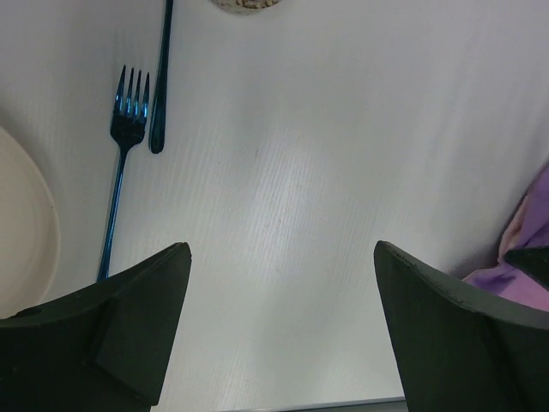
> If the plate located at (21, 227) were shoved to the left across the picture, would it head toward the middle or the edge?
The edge
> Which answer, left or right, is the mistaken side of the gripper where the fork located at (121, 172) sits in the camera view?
Right
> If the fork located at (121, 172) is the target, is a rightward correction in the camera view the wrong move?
Yes
